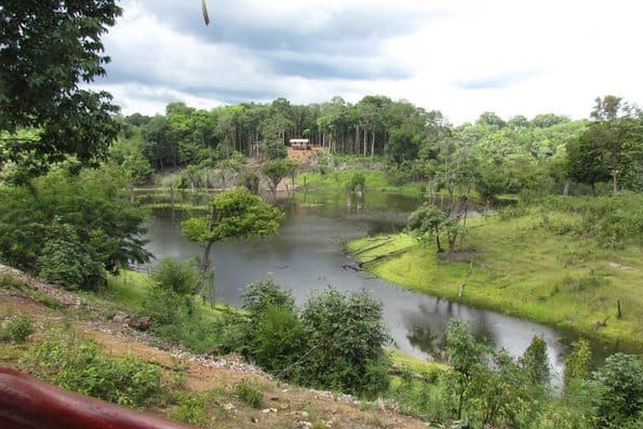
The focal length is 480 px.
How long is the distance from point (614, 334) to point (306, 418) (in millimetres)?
22775

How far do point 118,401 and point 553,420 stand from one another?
8.75 metres

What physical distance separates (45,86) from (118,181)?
14596mm

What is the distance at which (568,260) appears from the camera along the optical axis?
101 feet

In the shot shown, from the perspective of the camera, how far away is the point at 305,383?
38.4 ft

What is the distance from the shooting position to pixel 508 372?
382 inches

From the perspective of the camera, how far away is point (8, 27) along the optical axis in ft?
31.2

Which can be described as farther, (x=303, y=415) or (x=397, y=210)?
(x=397, y=210)

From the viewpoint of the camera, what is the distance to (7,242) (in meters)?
17.1

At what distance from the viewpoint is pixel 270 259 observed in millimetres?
36559

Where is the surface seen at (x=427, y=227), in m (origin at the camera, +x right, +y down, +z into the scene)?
(7.42, 0.91, 33.32)

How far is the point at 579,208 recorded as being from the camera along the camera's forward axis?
128ft

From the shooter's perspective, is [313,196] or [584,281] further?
[313,196]

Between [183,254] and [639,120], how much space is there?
1797 inches

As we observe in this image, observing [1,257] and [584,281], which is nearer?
[1,257]

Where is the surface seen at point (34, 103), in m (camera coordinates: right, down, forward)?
(-5.71, -2.21, 9.61)

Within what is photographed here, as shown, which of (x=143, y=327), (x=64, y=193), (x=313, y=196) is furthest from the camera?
(x=313, y=196)

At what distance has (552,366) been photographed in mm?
18864

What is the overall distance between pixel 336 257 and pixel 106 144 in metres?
28.1

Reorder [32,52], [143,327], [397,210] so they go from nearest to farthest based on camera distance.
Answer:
[32,52] → [143,327] → [397,210]

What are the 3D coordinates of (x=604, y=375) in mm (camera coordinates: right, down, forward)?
(5903, 3357, 9831)

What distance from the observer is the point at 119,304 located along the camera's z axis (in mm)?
15610

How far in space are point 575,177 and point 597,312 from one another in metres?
29.7
